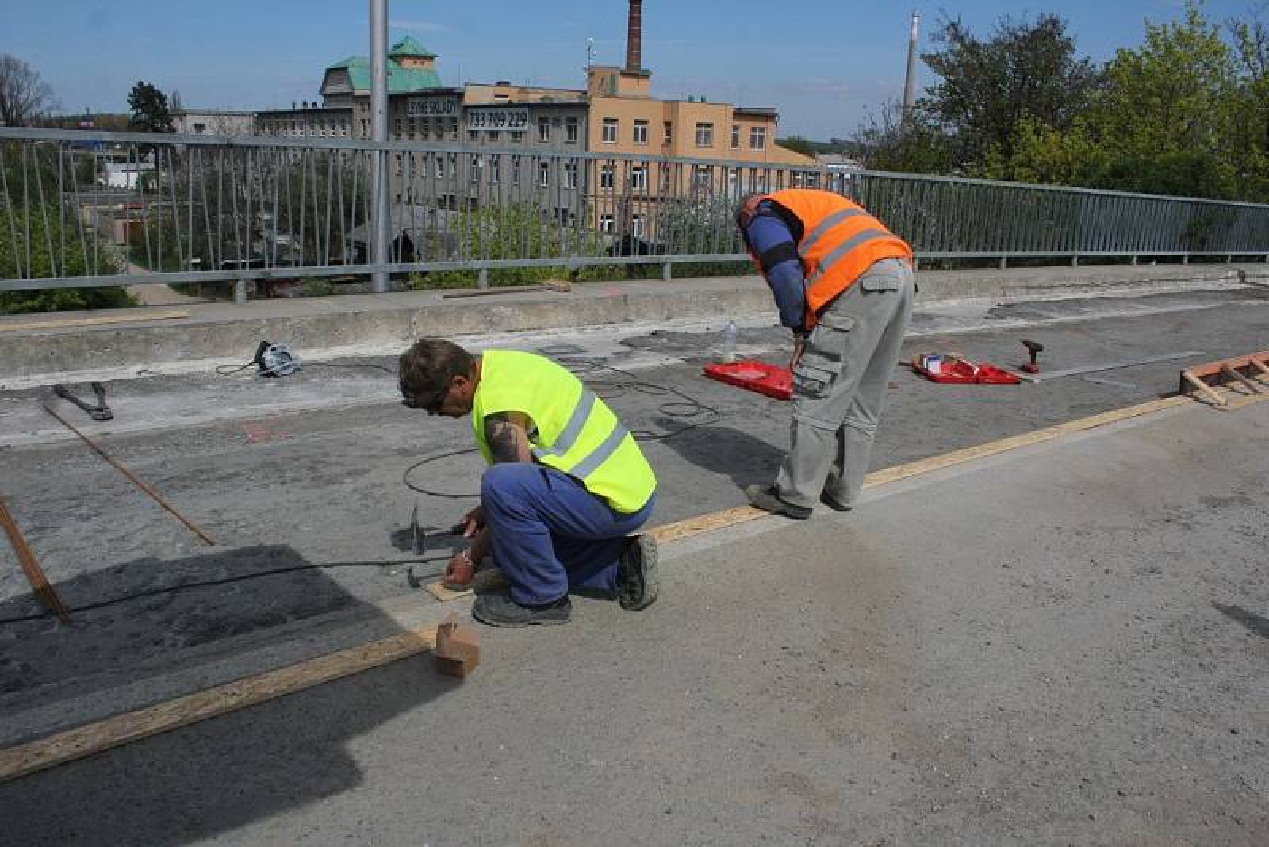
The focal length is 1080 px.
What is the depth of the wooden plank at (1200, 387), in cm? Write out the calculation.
Endpoints: (1181, 372), (1227, 406)
Actual size ≈ 45.0 cm
Size in pixels = √((1227 − 1181)² + (406 − 372)²) = 57 px
Depth = focal length × actual size ÷ size in pixels = 1080 × 45.0 ÷ 57 = 852.6 cm
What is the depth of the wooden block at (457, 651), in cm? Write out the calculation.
Endpoints: (454, 618), (454, 677)
Actual size ≈ 19.4 cm
Size in pixels = 677 − 618 = 59 px
Depth = focal length × actual size ÷ size in pixels = 1080 × 19.4 ÷ 59 = 355.1 cm
